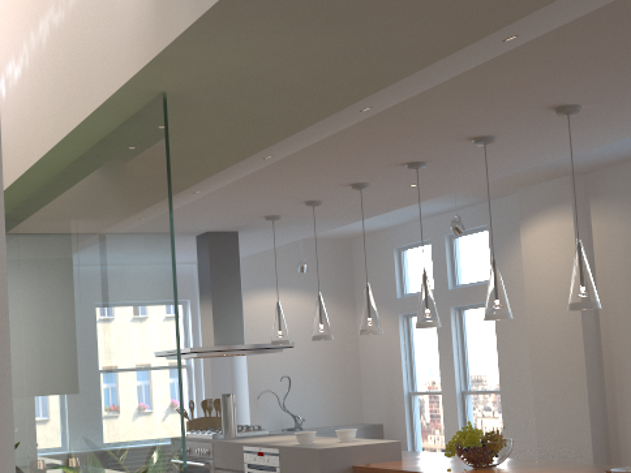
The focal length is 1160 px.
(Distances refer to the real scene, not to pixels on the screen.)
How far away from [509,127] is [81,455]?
9.10ft

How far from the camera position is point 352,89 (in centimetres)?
393

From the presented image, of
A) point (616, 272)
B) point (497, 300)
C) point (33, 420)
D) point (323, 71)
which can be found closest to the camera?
point (323, 71)

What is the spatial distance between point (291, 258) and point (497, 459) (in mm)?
5835

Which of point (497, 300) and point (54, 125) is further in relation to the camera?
point (497, 300)

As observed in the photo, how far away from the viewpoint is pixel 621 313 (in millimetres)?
8623

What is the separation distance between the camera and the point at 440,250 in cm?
1090

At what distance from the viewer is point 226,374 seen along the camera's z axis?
12.2 metres

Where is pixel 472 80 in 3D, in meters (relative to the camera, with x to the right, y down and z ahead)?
(0.67, -0.67, 4.99)

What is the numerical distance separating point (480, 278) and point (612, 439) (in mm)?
2214

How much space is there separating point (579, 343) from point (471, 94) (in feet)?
13.5

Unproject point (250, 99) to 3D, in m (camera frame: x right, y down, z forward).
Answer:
(-0.22, -0.47, 3.98)

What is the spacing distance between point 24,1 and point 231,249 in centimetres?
478

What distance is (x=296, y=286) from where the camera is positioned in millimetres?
12159

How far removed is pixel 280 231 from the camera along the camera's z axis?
985cm

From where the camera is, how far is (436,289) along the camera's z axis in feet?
36.0

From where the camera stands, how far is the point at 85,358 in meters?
4.73

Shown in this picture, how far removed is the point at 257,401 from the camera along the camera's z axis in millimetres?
11794

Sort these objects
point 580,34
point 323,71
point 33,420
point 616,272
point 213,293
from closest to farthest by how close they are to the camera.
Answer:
point 323,71 < point 580,34 < point 33,420 < point 616,272 < point 213,293

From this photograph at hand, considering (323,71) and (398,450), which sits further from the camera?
(398,450)

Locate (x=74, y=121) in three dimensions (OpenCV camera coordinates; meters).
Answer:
(-0.88, -0.42, 4.23)

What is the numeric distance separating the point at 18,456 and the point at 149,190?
8.60ft

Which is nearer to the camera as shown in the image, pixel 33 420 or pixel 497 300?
pixel 33 420
